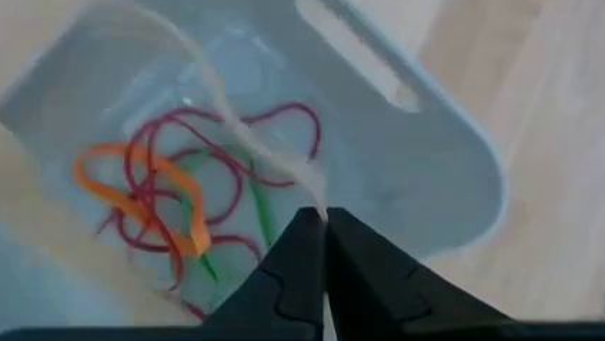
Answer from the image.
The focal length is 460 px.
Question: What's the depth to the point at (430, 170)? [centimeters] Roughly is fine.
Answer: Close to 19 cm.

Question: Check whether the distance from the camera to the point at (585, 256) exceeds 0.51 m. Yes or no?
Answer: No

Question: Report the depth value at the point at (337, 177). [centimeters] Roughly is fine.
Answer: Approximately 22 cm.

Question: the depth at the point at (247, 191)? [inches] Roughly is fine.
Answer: 8 in from the camera.

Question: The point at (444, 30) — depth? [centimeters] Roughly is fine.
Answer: About 23 cm from the camera.

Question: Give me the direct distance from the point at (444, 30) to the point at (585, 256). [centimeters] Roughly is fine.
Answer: The distance is about 14 cm.

